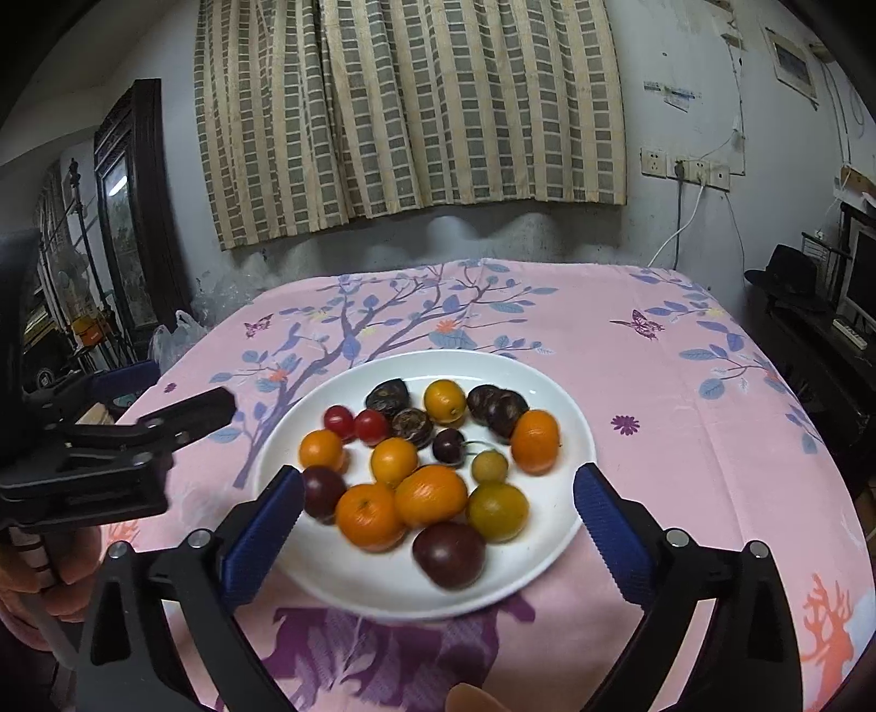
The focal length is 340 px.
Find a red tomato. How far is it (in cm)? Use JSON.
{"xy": [338, 420], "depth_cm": 27.6}
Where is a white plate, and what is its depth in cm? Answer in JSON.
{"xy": [522, 564], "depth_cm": 16.5}
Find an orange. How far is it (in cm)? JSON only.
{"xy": [535, 441], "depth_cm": 21.8}
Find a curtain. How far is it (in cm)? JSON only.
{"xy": [415, 110], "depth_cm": 76.0}
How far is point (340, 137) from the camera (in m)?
0.746
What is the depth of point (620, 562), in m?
0.072
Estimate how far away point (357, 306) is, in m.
0.524
